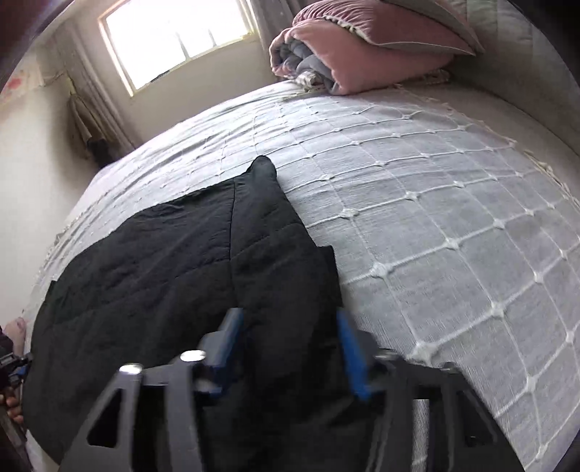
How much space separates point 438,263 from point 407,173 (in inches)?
4.61

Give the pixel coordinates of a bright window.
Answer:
[178, 36]

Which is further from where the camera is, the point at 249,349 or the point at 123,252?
the point at 123,252

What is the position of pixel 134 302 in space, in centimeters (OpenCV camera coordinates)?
(-14.4, 4.5, 16.8)

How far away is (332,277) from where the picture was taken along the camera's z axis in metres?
0.144

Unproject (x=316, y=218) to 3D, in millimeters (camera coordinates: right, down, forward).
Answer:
(23, -31, 197)

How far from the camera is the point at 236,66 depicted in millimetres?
1570

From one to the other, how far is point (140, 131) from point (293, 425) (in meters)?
2.676

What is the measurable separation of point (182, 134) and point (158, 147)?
125 mm

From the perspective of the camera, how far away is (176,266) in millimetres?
181

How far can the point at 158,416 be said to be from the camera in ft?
0.164

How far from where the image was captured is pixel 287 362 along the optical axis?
10.8cm

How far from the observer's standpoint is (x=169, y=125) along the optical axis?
5.947ft

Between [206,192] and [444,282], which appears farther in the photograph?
[206,192]

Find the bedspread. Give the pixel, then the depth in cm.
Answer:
[453, 218], 15.4 cm

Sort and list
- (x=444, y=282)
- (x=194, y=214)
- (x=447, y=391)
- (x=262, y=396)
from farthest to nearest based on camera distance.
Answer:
(x=194, y=214), (x=444, y=282), (x=262, y=396), (x=447, y=391)

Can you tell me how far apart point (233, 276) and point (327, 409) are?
10.6 centimetres

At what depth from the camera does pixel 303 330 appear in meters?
0.118

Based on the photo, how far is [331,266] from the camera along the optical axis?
0.494 feet
